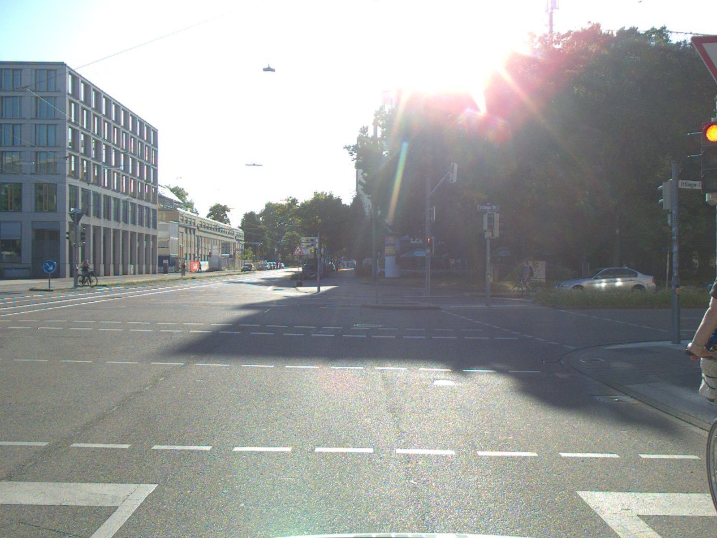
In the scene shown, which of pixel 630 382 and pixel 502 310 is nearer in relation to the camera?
pixel 630 382

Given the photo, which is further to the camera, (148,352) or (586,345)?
(586,345)

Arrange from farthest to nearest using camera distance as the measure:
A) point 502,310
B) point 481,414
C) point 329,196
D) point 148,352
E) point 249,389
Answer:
point 329,196, point 502,310, point 148,352, point 249,389, point 481,414

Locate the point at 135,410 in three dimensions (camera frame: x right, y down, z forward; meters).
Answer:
(-2.33, 1.41, 7.64)

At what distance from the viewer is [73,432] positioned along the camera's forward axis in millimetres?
6755

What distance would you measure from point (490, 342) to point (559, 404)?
6.74 m

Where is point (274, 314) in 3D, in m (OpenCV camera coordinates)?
(-2.52, 1.30, 21.81)

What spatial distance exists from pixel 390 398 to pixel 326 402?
861 mm

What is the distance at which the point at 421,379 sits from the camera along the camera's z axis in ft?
33.6

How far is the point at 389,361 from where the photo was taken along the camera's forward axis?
475 inches

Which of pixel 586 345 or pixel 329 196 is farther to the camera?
pixel 329 196

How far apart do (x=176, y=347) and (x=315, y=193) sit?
6540 centimetres

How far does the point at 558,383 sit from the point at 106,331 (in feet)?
33.7

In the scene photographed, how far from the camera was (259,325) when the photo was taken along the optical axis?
716 inches

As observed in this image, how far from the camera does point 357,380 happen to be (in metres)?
9.98

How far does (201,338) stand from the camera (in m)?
15.1

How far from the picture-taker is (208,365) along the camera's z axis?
1123 centimetres

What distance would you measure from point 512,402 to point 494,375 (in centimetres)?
212

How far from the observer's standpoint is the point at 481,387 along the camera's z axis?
31.9ft

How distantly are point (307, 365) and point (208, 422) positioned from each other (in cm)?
424

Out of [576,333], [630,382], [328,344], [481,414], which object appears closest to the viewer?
[481,414]

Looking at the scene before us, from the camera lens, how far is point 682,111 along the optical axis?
42593mm

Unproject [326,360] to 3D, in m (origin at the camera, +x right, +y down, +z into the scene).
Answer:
(-0.54, 1.45, 12.12)
